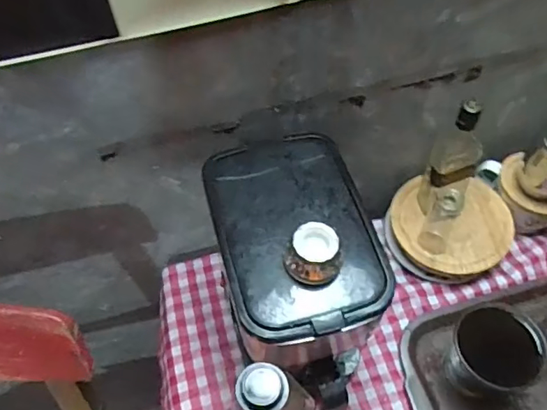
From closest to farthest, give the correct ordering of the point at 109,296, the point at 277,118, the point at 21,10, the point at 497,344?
the point at 21,10
the point at 277,118
the point at 497,344
the point at 109,296

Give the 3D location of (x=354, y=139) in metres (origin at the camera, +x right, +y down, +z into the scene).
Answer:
(0.096, -0.078, 0.612)

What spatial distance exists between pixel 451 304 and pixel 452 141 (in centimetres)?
20.8

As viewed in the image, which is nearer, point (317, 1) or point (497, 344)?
point (317, 1)

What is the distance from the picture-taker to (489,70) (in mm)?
595

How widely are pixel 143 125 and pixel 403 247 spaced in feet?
1.178

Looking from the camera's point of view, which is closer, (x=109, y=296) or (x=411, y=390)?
(x=411, y=390)

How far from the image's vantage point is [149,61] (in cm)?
45.9

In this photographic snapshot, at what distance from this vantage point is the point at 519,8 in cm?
53.1

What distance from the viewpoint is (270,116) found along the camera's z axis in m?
0.551

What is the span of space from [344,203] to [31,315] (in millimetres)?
305

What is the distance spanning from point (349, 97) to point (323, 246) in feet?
0.741

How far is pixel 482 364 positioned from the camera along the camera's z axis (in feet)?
2.022

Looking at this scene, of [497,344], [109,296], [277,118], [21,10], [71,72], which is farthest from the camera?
[109,296]

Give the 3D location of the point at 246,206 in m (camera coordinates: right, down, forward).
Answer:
(-0.024, 0.001, 0.457)

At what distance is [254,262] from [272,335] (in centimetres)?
6.2

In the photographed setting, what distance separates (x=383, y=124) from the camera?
2.014 ft

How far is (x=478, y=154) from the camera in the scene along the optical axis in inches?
23.11

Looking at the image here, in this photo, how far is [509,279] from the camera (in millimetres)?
671

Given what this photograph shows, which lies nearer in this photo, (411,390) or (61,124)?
(61,124)

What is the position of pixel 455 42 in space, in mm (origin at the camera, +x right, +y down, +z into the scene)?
(196, -175, 552)

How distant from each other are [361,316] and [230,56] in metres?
0.262

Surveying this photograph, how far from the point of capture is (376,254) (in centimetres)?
43.5
